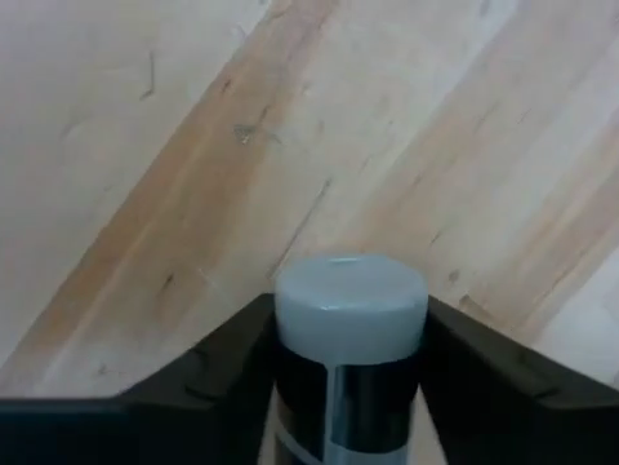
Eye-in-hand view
**Question:** From fingertips to the white cap at [351, 299], what's the distance? Tell me briefly.
**Answer:** approx 0.028m

